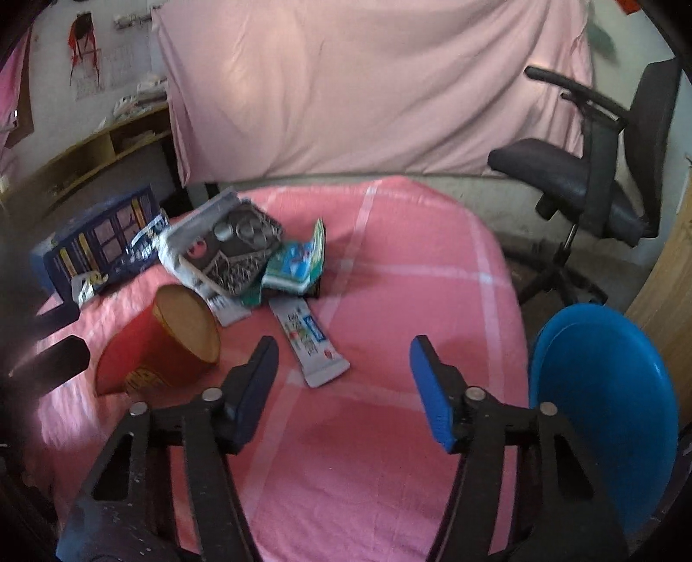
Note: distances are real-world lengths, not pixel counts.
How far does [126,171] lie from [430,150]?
1.522 metres

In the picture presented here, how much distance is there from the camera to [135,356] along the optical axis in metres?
0.103

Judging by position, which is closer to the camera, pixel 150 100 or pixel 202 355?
pixel 202 355

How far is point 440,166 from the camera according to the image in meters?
0.948

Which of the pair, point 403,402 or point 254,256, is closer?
point 403,402

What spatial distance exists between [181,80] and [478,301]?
1455 mm

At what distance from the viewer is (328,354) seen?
0.442 feet

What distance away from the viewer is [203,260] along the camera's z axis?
17.1 centimetres

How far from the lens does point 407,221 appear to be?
225 mm

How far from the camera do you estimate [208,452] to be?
4.9 centimetres

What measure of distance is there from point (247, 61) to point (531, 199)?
54.24 inches

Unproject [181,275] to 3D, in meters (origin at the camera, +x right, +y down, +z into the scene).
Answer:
(-0.120, -0.001, 0.174)

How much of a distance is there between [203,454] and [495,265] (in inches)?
8.35

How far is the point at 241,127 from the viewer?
1.013m

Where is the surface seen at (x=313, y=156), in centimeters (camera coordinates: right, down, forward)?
(-12.3, -51.8, 107.0)

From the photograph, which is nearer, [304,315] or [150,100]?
[304,315]

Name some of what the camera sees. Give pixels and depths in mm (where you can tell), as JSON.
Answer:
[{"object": "long white wrapper", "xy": [312, 342], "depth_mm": 142}, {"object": "black office chair", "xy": [597, 174]}, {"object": "green packet", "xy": [299, 260], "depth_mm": 193}, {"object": "crumpled grey-and-white wrapper", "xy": [225, 243], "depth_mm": 183}, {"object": "blue round seat", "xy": [606, 416]}, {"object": "round worktop", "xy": [433, 243], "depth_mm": 202}]

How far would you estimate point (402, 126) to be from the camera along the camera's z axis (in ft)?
2.907
